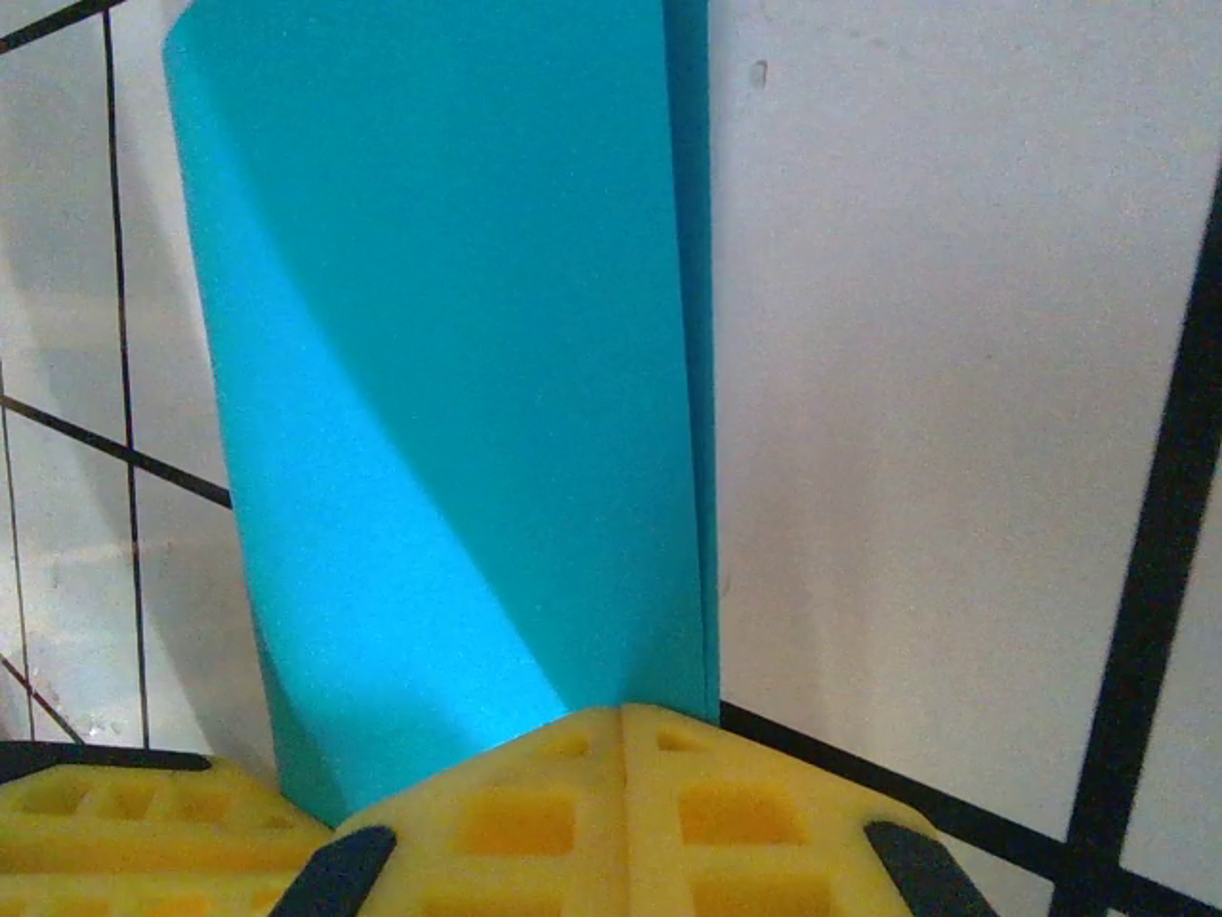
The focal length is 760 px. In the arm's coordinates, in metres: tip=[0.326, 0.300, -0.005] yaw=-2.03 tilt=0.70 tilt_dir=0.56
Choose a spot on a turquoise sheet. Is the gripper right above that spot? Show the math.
Turquoise sheet: at (430, 186)
Where the gripper would land: (627, 745)
Gap right in the picture ≈ -0.012 m
Gap up in the picture ≈ 0.065 m
Picture right, in the arm's axes = (cos(yaw), sin(yaw)) = (cos(-2.03), sin(-2.03)) = (-0.443, -0.896)
Picture up, in the arm's axes = (-sin(yaw), cos(yaw)) = (0.896, -0.443)
Move = gap right × picture right + gap up × picture up = -0.012 × (-0.443, -0.896) + 0.065 × (0.896, -0.443) = (0.064, -0.018) m
Target = tip + move = (0.326, 0.300) + (0.064, -0.018) = (0.390, 0.282) m
Distance to move = √(0.064² + (-0.018)²) = 0.066 m
Lined up (within 0.02 m)? 0.066 ≥ 0.02, so no
